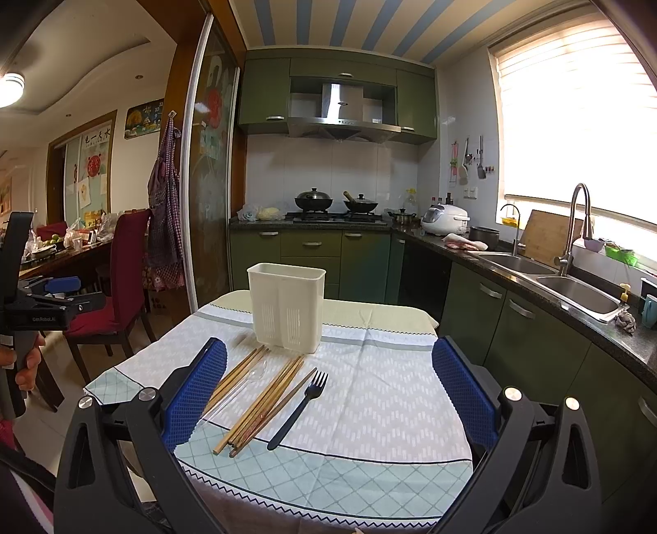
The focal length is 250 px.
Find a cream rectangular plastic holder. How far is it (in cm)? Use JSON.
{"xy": [286, 293], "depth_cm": 45.1}
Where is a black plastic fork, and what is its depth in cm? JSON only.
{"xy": [315, 388], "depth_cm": 38.3}
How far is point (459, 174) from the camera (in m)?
1.779
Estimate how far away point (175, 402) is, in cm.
6.5
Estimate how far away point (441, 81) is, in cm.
169.7
